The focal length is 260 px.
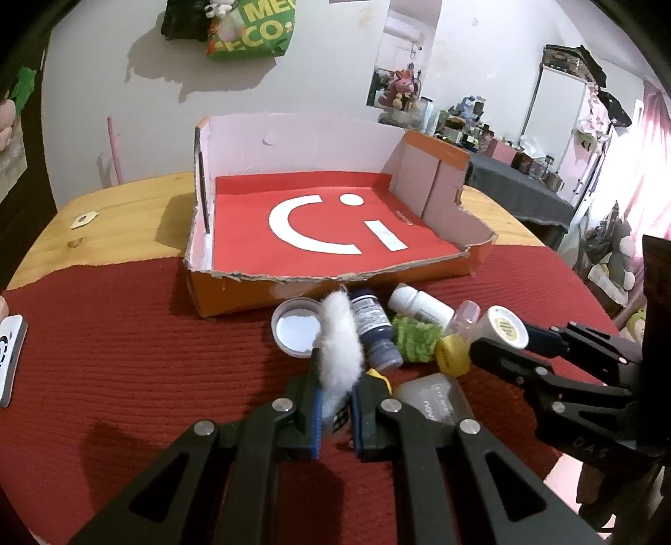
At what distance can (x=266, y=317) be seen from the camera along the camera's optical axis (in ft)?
0.582

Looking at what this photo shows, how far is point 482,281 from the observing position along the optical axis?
256 mm

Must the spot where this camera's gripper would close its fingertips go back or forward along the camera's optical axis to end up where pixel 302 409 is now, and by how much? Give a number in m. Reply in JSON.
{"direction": "back", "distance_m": 0.053}

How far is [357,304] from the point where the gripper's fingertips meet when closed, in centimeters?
4.7

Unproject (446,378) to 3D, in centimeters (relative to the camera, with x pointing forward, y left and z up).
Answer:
(14.3, -6.9, -5.5)

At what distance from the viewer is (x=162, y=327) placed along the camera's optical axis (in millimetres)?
153

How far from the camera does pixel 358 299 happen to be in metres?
0.169

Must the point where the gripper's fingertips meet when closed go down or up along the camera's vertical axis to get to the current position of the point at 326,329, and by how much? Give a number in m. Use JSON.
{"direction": "up", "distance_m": 0.019}

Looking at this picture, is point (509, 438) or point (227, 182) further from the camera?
point (227, 182)

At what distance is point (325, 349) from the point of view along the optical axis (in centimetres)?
9.8

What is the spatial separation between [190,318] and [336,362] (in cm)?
12.8

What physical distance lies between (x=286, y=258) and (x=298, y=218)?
79 mm

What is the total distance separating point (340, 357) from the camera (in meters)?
0.094

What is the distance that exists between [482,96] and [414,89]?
0.563 meters

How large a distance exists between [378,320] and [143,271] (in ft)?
0.681

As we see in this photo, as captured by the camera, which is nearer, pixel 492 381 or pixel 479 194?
pixel 492 381

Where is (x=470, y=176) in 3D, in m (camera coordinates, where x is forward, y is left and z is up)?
(0.696, -0.439, 0.371)

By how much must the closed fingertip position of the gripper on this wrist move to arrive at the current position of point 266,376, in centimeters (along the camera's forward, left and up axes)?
(1.6, 4.2, -1.8)

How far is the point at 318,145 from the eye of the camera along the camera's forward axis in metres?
0.299

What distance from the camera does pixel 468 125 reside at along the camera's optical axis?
99.4 cm

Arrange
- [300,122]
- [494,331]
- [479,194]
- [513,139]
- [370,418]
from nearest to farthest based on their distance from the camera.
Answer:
[370,418], [494,331], [300,122], [479,194], [513,139]

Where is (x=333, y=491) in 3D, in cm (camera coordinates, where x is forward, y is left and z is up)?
(10.4, 0.1, -10.4)

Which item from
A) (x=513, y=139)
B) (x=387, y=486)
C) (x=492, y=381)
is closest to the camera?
(x=387, y=486)

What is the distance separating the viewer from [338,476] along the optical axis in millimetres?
110

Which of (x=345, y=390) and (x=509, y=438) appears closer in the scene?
(x=345, y=390)

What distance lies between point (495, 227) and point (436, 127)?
929mm

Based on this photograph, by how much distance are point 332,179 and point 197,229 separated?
0.217 m
